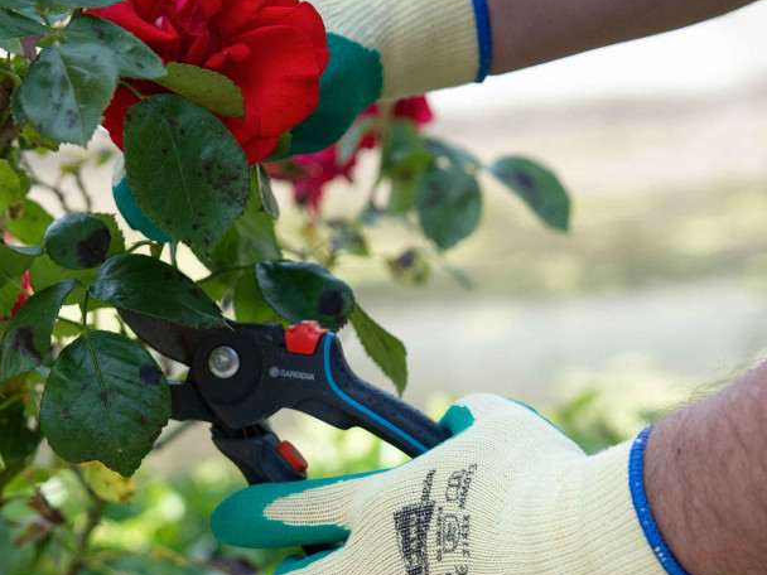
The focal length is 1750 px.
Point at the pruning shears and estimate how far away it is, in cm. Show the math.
Pixel: (271, 387)
Endpoints: (122, 317), (445, 438)
Apparent span = sqrt((445 - 122)**2 + (438 - 317)**2) = 345 px
Real span ~ 15.0 cm
Depth = focal length * real span / apparent span = 1750 * 15.0 / 345 = 76.1 cm
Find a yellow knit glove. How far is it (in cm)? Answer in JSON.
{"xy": [467, 565], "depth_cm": 75.2}
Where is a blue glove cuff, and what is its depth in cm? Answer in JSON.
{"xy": [657, 536], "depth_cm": 71.1}
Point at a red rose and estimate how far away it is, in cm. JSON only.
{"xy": [217, 22], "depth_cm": 65.7}
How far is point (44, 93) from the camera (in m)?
0.586
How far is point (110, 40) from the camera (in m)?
0.599
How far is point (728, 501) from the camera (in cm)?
68.7
